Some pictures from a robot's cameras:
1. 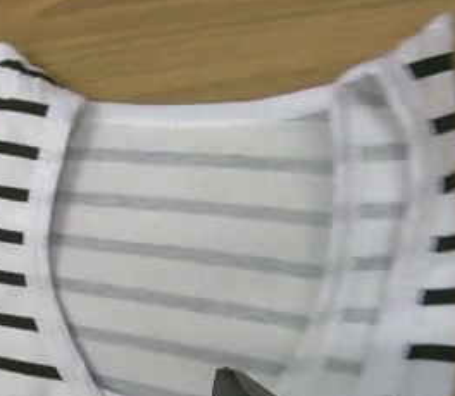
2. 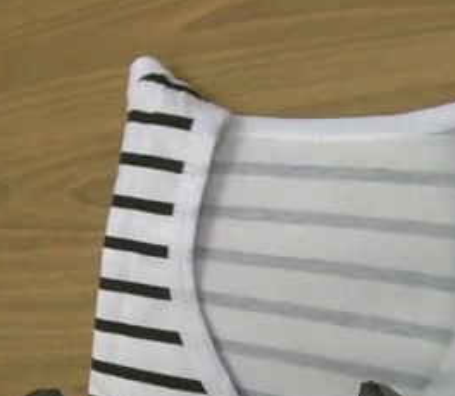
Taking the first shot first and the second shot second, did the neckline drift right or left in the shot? Right.
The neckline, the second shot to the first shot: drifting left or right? Left.
